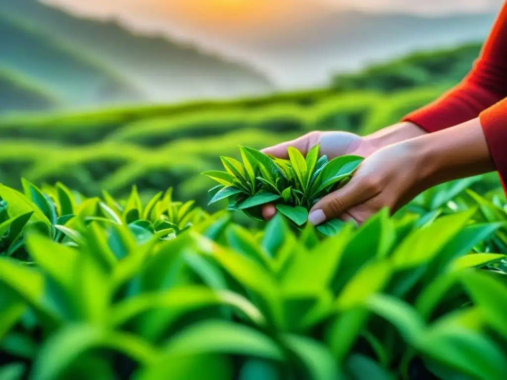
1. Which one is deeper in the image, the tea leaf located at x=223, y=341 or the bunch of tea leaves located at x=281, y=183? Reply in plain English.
The bunch of tea leaves is the more distant one.
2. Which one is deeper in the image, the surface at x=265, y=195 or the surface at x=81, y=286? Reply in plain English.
The surface at x=265, y=195 is the more distant one.
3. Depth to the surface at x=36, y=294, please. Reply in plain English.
Somewhere near 0.53 m.
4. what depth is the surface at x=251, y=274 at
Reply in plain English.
Close to 0.53 m.
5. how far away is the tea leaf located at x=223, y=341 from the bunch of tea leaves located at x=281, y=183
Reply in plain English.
It's about 0.31 m.
